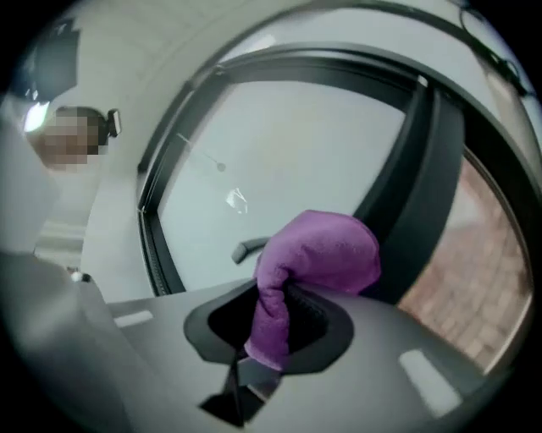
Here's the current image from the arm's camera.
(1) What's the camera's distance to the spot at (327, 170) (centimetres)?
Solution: 24.1 cm
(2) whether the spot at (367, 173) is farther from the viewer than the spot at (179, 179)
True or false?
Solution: false
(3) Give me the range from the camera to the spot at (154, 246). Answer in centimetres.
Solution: 42.5 cm
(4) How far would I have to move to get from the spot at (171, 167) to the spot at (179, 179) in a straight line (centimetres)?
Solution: 11.8 cm
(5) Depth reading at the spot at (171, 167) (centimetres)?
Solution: 52.8 cm
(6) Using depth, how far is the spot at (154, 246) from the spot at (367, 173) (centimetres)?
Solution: 75.0 cm
